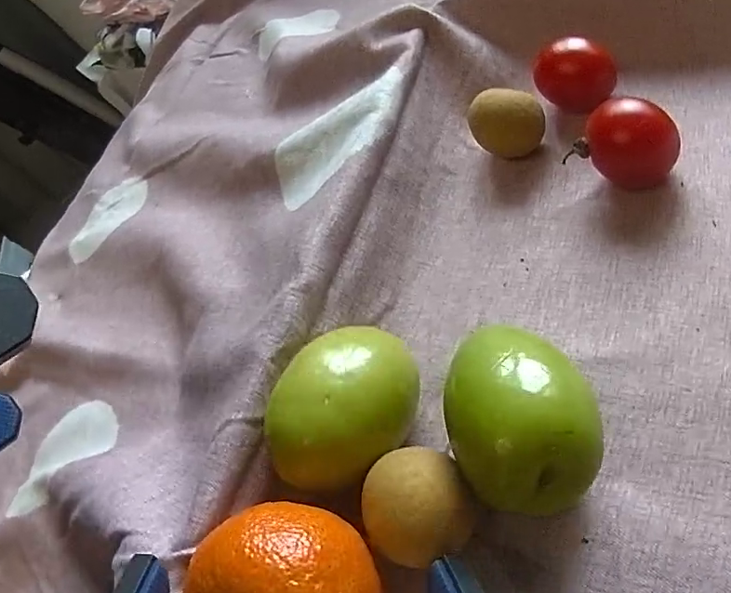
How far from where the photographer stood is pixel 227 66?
39.0cm

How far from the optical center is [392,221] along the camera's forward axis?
18.7 centimetres

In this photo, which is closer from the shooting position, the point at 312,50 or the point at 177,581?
the point at 177,581

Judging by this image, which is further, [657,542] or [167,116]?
[167,116]

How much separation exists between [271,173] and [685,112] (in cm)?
16.6

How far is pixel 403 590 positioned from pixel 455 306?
0.273 ft

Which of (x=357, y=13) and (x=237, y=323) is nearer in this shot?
(x=237, y=323)

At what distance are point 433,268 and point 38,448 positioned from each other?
20.4 centimetres

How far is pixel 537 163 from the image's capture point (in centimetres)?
18.9

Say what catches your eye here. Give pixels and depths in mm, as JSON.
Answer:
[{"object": "small tan fruit", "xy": [418, 507], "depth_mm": 115}, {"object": "pink dotted cloth", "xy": [720, 302], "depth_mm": 129}]

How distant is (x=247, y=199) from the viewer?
25.1 cm

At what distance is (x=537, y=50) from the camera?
0.705 ft

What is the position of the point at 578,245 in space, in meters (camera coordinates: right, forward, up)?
(0.063, 0.162, 0.017)

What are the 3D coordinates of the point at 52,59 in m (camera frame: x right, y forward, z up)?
(-0.693, 1.123, 0.595)

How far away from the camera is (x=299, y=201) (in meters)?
0.210

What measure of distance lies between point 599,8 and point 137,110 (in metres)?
0.357

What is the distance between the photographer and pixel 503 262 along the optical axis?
0.562 feet

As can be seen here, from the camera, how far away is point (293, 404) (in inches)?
5.24
